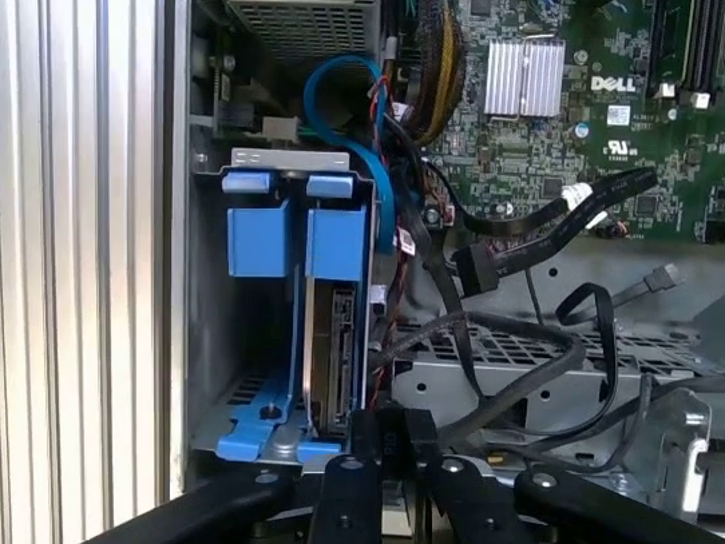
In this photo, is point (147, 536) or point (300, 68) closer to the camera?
point (147, 536)

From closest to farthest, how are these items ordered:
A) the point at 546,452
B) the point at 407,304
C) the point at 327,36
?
the point at 327,36 < the point at 546,452 < the point at 407,304

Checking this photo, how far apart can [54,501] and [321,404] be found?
30.0 cm

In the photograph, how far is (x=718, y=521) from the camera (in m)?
0.266

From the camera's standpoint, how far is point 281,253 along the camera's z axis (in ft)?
0.652

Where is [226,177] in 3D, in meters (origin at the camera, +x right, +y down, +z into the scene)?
(-0.050, -0.035, 0.192)

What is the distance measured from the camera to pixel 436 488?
0.107m

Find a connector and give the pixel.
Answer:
[474, 266]

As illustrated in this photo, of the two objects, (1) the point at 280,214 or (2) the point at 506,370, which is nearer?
(1) the point at 280,214

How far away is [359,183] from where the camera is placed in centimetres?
19.6

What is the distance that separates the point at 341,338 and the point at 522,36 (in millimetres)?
221

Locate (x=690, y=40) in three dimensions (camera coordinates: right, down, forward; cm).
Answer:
(17.9, -12.6, 29.0)

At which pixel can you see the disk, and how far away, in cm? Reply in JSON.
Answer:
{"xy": [340, 350], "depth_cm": 20.8}

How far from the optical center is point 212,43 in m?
0.202

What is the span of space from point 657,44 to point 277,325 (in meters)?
0.283

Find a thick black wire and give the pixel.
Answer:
(515, 388)

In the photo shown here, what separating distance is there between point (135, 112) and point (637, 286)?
344mm

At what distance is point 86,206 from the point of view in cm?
35.7

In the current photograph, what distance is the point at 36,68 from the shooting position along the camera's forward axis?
13.63 inches

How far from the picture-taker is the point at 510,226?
323 millimetres
